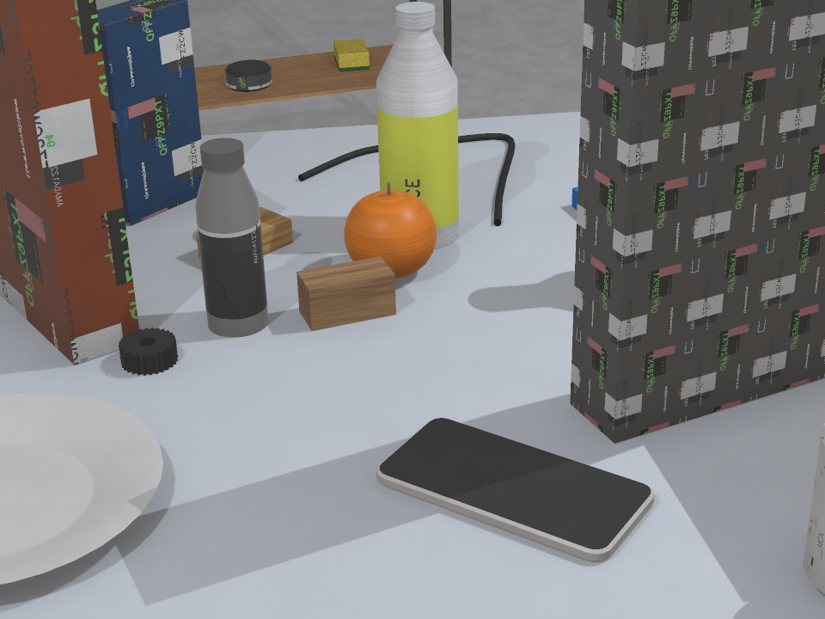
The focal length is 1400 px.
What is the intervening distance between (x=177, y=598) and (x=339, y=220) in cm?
49.1

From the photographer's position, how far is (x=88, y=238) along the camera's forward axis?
0.96 meters

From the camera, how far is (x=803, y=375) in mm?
938

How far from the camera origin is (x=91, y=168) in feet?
3.08

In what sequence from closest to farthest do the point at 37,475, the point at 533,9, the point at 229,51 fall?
the point at 37,475 → the point at 229,51 → the point at 533,9

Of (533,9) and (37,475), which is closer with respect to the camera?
(37,475)

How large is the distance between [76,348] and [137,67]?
278 millimetres

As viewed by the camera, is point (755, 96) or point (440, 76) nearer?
point (755, 96)

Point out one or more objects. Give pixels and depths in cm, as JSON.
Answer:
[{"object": "gear", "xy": [148, 351], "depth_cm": 97.1}]

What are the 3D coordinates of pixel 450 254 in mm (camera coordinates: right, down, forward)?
(31, -45, 1130)

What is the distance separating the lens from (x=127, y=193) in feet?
3.86

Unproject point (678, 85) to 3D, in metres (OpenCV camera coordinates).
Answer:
(0.149, -0.126, 0.786)

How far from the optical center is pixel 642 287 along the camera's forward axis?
83.9 cm

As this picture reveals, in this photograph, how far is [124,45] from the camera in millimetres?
1129

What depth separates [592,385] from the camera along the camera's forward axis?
0.89 metres

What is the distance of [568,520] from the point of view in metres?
0.80

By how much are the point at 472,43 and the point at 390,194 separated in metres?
2.56

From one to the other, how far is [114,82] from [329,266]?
25.2 cm
